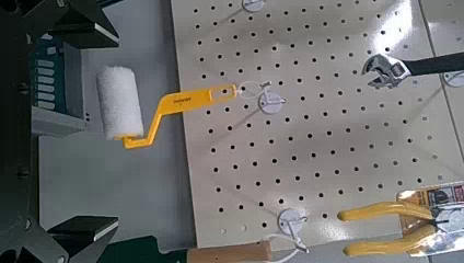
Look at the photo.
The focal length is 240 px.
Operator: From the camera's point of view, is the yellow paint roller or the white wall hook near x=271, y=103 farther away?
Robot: the white wall hook
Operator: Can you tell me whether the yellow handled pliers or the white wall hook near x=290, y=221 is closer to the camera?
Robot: the yellow handled pliers
